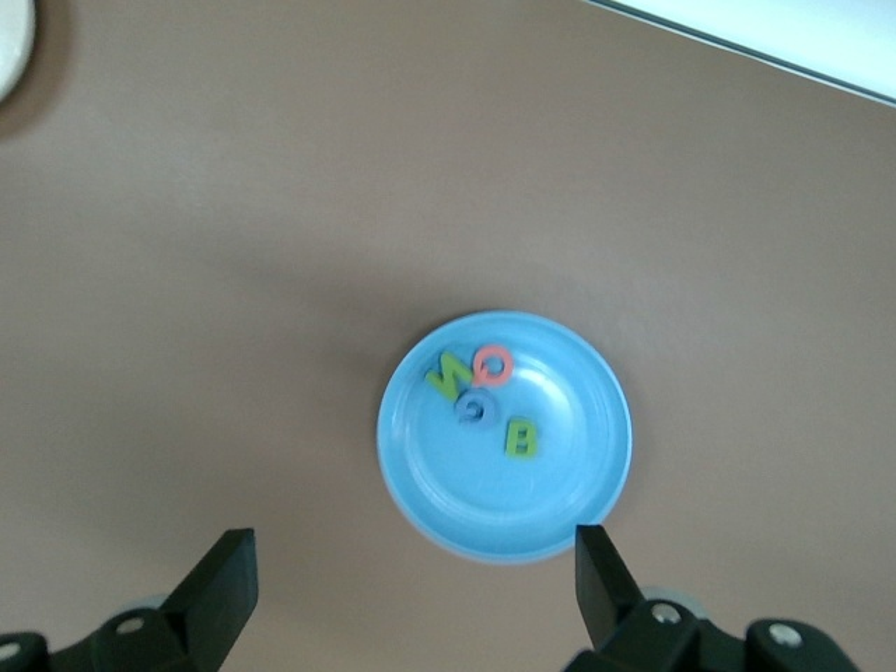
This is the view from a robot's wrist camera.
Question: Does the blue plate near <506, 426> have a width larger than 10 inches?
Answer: No.

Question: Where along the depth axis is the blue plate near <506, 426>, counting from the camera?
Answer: 44.1 centimeters.

